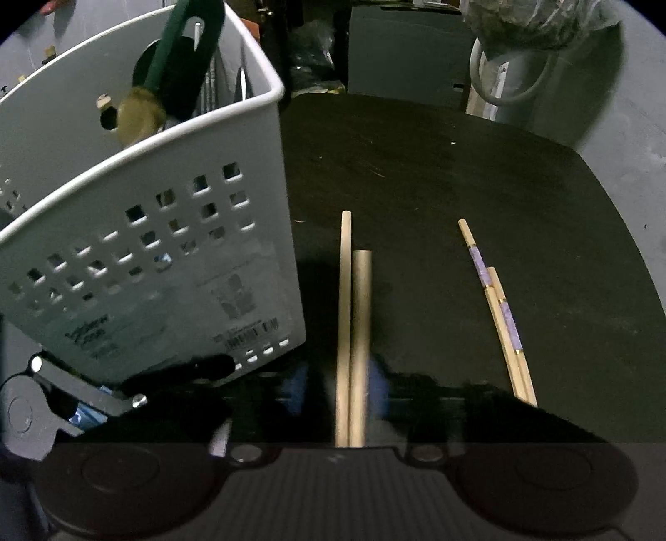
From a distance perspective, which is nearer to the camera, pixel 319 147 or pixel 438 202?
pixel 438 202

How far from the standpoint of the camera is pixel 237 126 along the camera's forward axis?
0.06 metres

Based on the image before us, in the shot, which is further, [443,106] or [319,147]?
[443,106]

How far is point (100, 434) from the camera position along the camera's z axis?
4.9 cm

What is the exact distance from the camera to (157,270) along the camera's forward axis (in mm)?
81

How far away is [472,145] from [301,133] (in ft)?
0.68

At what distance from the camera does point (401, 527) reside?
0.04 metres

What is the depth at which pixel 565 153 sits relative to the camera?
354 mm

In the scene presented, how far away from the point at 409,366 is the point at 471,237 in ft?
0.39

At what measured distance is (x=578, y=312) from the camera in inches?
7.53

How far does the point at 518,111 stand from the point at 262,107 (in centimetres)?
70.7

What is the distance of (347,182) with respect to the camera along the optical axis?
10.36 inches

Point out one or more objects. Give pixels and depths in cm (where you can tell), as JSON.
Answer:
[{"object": "green-handled utensil", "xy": [175, 54]}, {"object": "black table", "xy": [458, 167], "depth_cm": 28.9}, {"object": "grey container", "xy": [267, 256], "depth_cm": 10.8}, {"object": "basket", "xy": [158, 233], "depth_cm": 7.3}]

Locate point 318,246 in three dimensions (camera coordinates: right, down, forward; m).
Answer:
(-0.015, -0.033, 0.218)

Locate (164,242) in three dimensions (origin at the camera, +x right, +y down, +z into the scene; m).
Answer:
(-0.049, -0.014, 0.076)

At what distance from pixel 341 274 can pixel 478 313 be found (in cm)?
9.5

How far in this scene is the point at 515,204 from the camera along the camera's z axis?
259 millimetres

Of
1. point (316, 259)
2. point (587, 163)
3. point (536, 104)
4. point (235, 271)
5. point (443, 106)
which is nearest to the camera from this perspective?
point (235, 271)
